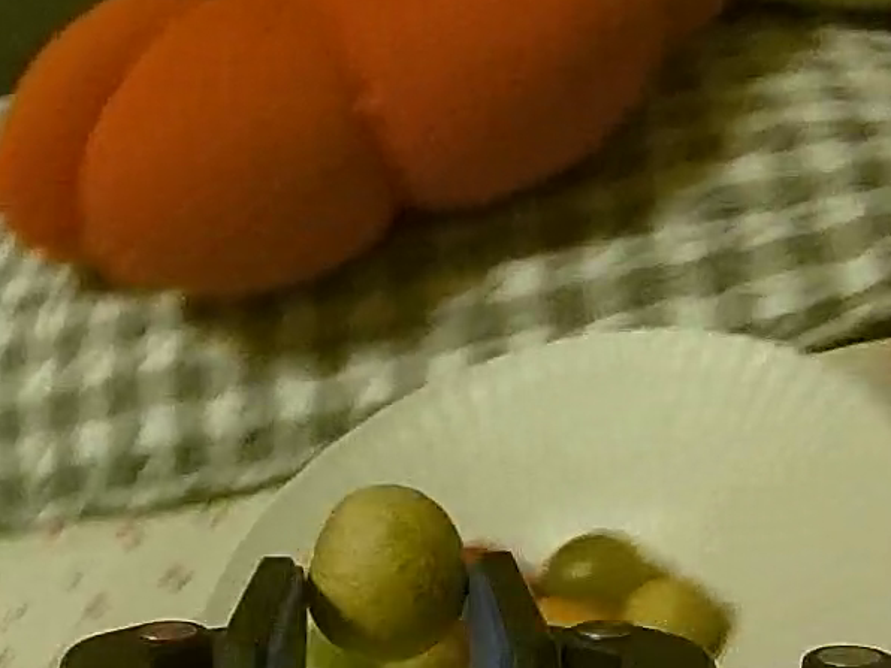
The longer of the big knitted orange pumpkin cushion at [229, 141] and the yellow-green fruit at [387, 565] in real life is the big knitted orange pumpkin cushion.
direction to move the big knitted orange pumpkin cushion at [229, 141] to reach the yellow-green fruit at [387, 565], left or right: right
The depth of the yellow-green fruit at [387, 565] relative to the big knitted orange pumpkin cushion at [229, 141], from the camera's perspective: closer.
